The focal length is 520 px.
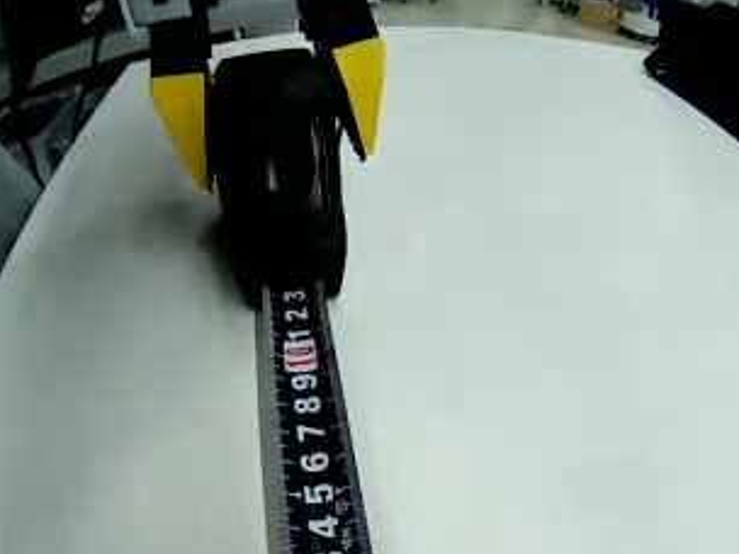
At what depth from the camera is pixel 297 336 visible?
0.17 meters

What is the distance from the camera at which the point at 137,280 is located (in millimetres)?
212

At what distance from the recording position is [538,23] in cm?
353.0

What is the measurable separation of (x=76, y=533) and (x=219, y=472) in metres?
0.05

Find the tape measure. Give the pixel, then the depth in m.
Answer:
(273, 151), 0.169 m

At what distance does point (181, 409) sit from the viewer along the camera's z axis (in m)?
0.16

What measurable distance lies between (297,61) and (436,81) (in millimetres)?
241

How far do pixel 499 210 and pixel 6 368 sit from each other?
0.24 m

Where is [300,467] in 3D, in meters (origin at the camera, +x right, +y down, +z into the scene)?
(-0.019, 0.053, 0.136)

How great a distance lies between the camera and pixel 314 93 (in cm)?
17.4

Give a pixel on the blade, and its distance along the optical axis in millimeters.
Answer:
[309, 445], 141 millimeters

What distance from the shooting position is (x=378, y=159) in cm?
28.9

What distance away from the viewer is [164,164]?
0.29m

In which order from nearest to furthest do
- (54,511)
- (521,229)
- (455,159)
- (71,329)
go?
(54,511) → (71,329) → (521,229) → (455,159)

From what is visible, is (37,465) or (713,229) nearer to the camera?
(37,465)

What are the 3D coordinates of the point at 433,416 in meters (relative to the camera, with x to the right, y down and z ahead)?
(0.021, 0.044, 0.160)

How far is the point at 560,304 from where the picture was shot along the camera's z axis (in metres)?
0.20

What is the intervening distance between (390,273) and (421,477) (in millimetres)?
92

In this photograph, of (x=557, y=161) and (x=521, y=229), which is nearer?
(x=521, y=229)
